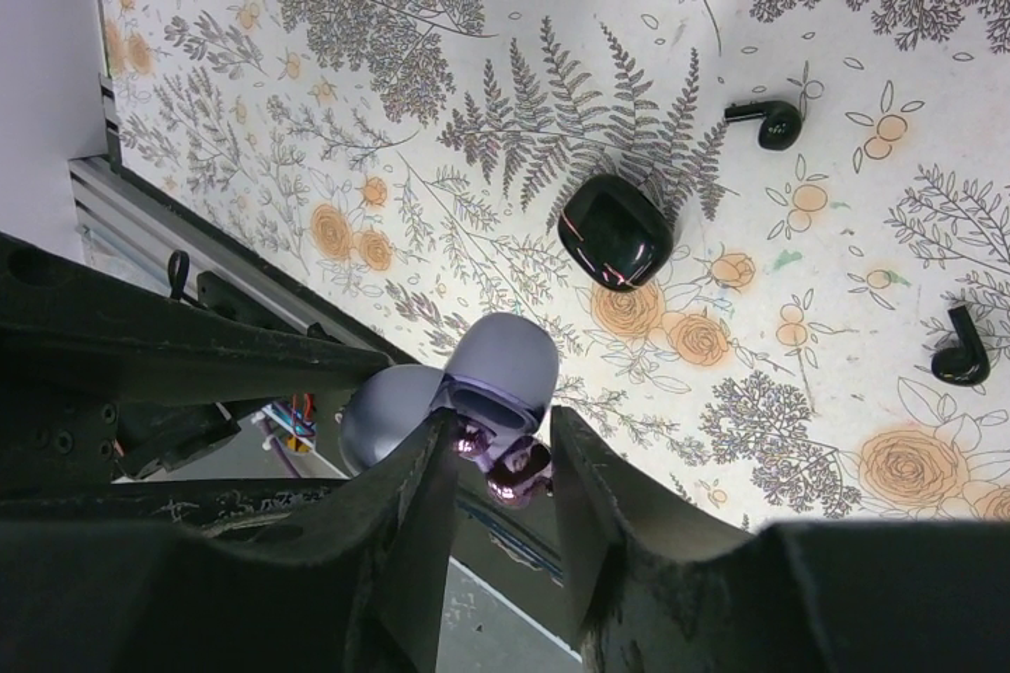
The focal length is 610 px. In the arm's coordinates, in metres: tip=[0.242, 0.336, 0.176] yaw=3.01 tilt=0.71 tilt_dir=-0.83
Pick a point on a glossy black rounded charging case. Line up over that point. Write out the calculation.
Glossy black rounded charging case: pixel (613, 230)
Going straight down, the gripper lands at: (503, 417)
Gap right in the image ≈ -0.039 m, ignoring height (the point only appears right of the landing spot because of the viewpoint)
Gap up in the image ≈ 0.008 m
Image right, in the arm's axes = (cos(yaw), sin(yaw)) = (cos(3.01), sin(3.01)) = (-0.991, 0.131)
Image up, in the arm's axes = (-sin(yaw), cos(yaw)) = (-0.131, -0.991)
Move = gap right × image right + gap up × image up = -0.039 × (-0.991, 0.131) + 0.008 × (-0.131, -0.991) = (0.038, -0.013) m
New position = tip + move = (0.242, 0.336) + (0.038, -0.013) = (0.280, 0.323) m
Length of the move = √(0.038² + (-0.013)²) = 0.040 m
Lined up already (within 0.02 m)? 0.040 ≥ 0.02, so no
